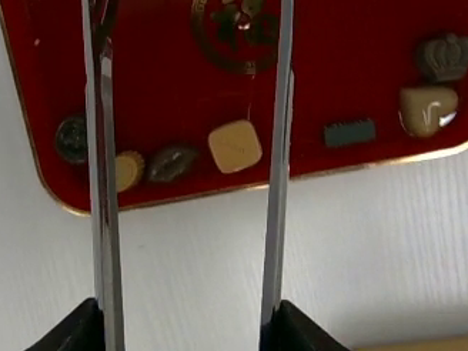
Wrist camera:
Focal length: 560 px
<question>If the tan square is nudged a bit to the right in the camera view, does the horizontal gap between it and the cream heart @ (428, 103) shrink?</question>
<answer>Yes.</answer>
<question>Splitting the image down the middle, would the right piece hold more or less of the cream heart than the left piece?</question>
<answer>More.</answer>
